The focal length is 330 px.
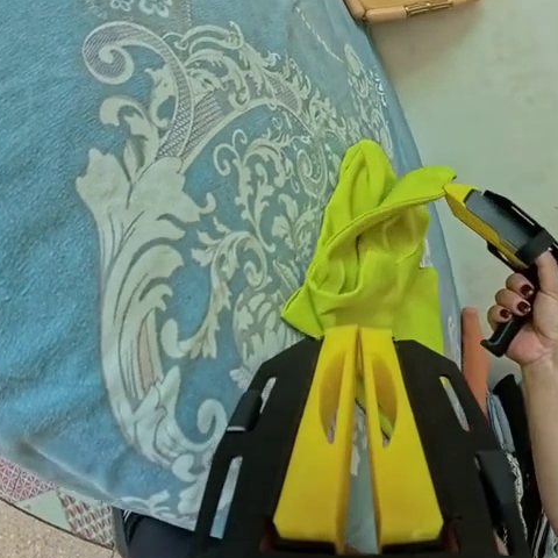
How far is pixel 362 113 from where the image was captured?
0.581 meters

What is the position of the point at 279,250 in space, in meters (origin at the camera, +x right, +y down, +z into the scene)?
(0.000, -0.023, 0.266)

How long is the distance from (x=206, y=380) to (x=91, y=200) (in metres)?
0.105

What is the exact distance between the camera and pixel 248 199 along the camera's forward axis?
244mm

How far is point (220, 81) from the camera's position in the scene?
0.242 metres

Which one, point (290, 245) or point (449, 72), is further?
point (449, 72)

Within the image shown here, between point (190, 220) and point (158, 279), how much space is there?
0.044 m

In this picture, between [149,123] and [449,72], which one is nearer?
[149,123]

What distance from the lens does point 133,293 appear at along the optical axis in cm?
14.9

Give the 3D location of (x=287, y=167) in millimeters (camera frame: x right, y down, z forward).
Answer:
(5, -104, 304)

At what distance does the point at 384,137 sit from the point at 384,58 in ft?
1.450

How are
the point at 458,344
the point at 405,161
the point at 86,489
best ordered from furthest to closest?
the point at 458,344 → the point at 405,161 → the point at 86,489

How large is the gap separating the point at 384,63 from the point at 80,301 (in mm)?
1094

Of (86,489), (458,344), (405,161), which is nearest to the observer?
(86,489)

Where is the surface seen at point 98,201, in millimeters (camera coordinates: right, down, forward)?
(-85, -38, 144)

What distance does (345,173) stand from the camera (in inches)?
16.31

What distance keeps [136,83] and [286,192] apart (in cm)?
15.7

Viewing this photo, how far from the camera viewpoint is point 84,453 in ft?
0.429

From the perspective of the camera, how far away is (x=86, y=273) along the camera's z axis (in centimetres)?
13.2

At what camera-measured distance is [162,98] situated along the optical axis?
0.624ft

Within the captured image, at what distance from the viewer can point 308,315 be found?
24.9 cm

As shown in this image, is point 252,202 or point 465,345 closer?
point 252,202

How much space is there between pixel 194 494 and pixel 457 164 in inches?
47.25
